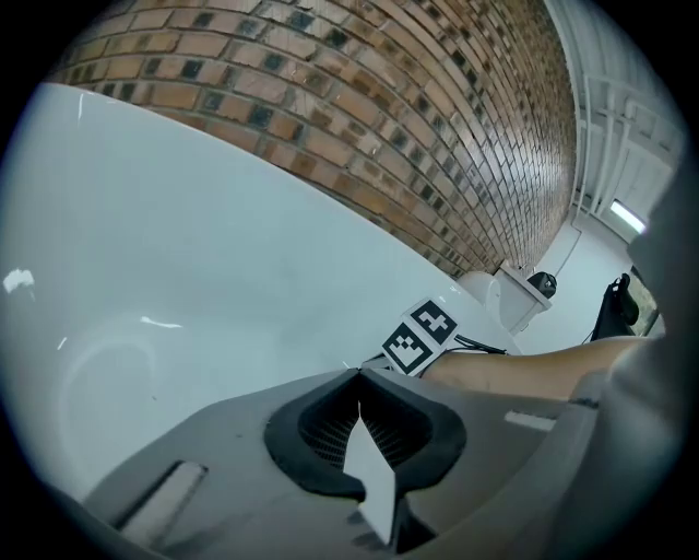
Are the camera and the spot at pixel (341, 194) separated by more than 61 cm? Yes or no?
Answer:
no
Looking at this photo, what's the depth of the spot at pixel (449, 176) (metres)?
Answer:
around 0.437 m
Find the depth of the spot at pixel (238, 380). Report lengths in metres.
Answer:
around 0.322 m
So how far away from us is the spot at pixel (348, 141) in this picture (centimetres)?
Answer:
around 30.6 cm
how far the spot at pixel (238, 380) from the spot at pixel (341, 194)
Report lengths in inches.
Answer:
around 20.9 in
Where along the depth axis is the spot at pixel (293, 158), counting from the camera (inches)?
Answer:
around 11.7 in
